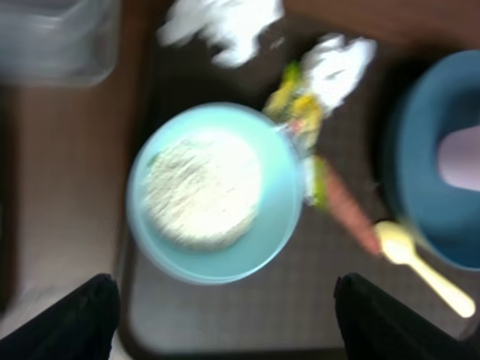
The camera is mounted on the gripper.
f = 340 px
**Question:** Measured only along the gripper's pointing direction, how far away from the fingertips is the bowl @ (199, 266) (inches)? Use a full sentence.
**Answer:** The approach-axis offset between the TCP and the bowl @ (199, 266) is 4.6 inches.

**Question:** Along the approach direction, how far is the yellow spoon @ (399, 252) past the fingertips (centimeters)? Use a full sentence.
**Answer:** The forward offset of the yellow spoon @ (399, 252) from the gripper's fingertips along the approach axis is 18.5 centimeters.

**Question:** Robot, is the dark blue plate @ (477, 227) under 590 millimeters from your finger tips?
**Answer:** yes

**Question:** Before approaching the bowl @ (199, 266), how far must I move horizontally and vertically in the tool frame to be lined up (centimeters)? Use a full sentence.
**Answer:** The in-plane displacement from the gripper axis to the bowl @ (199, 266) amounts to 1.7 centimeters to the left and 9.5 centimeters down.

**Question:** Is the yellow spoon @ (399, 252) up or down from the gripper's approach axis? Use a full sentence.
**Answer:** In the gripper's own frame, pointing straight at the yellow spoon @ (399, 252) requires the gripper to move down.

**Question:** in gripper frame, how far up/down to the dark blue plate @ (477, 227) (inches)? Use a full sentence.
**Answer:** The up/down offset of the dark blue plate @ (477, 227) from the tool axis, in gripper coordinates, is 5.3 inches down.

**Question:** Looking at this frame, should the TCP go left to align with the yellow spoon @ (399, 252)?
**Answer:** no

